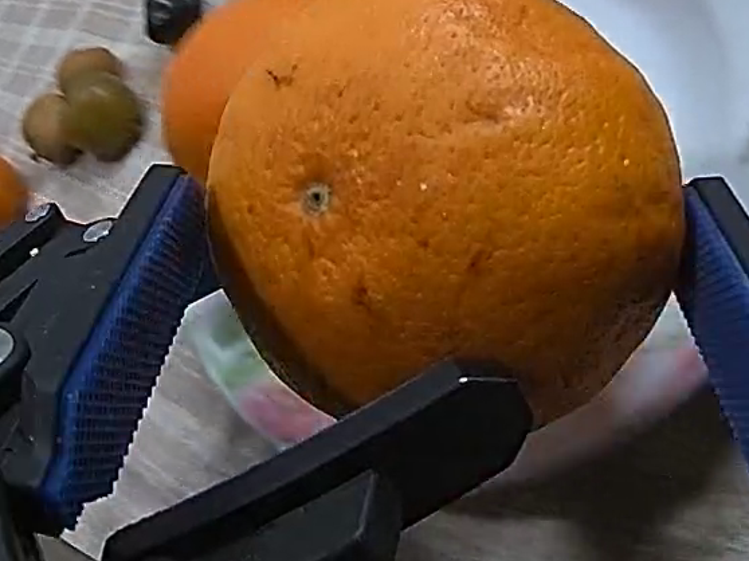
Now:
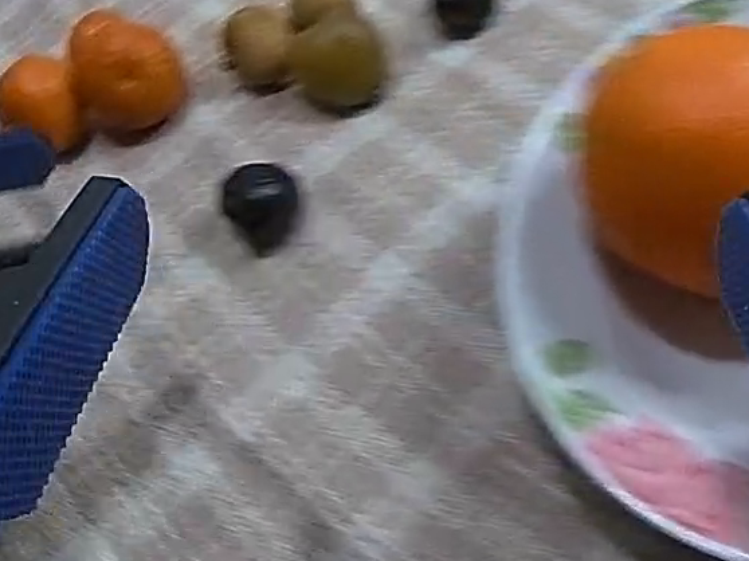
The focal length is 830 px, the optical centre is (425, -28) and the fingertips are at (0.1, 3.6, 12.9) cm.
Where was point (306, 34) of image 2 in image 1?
[68, 107]
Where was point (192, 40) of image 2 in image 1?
[19, 145]
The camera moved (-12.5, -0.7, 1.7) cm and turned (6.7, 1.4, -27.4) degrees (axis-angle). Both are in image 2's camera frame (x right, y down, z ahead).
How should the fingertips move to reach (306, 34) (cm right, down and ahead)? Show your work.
Match in image 1: (68, 107)
Lens distortion: too large to triangulate
Estimated depth ≈ 27.6 cm
Right of the camera = (x - centre x) · depth / focal length = (306 - 425) · 27.6 / 830 = -4.0 cm
Down from the camera = (y - centre y) · depth / focal length = (34 - (-28)) · 27.6 / 830 = 2.1 cm
Offset = (right, down, depth) - fingertips = (-4.0, 2.1, 27.6) - (0.1, 3.6, 12.9) = (-4.1, -1.5, 14.7) cm
Is that point where the fingertips would close? no
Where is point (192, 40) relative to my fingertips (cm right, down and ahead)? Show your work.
Match in image 1: (19, 145)
Lens distortion: too large to triangulate
Estimated depth ≈ 31.6 cm
Right of the camera ≈ -9.2 cm
Down from the camera ≈ 2.7 cm
Offset = (right, down, depth) - fingertips = (-9.2, 2.7, 31.6) - (0.1, 3.6, 12.9) = (-9.3, -0.9, 18.7) cm
Is that point where the fingertips would close? no
